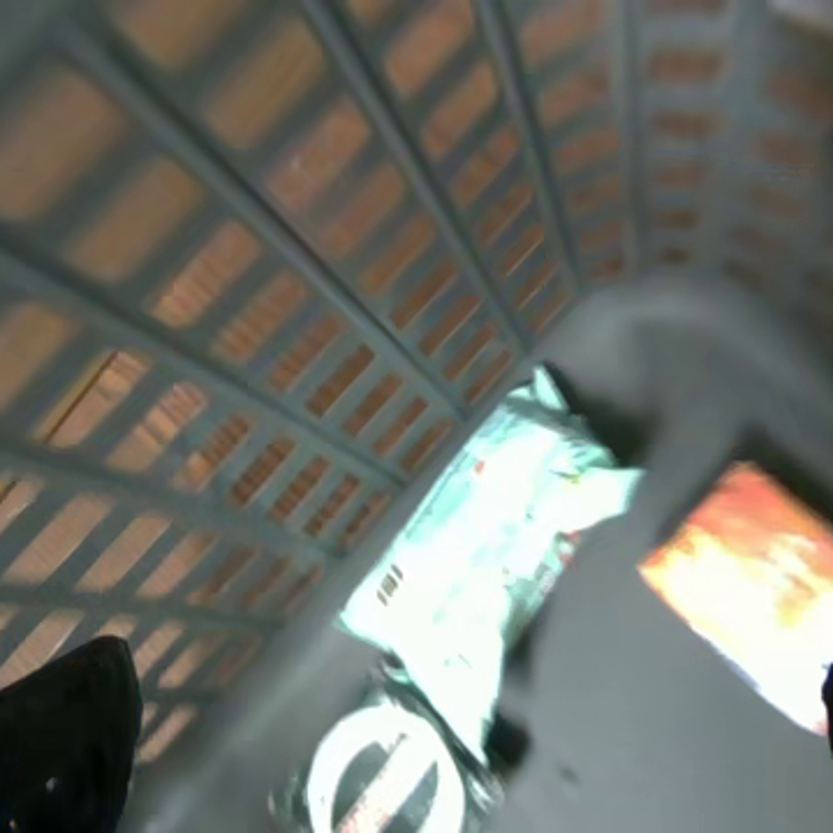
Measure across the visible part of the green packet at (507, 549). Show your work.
True span ≈ 10.9 cm
Edge pixels: (412, 681), (590, 436)
Span in pixels = √((590 − 412)² + (681 − 436)²) = 303 px
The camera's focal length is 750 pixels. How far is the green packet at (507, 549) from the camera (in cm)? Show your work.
Distance from the camera = focal length × true span / span in pixels = 750 × 10.9 / 303 = 27.0 cm
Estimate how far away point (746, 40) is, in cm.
19.8
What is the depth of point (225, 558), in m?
0.238
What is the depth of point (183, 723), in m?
0.285
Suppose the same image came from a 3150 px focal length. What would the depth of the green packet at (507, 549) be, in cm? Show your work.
Distance from the camera = focal length × true span / span in pixels = 3150 × 10.9 / 303 = 113.3 cm
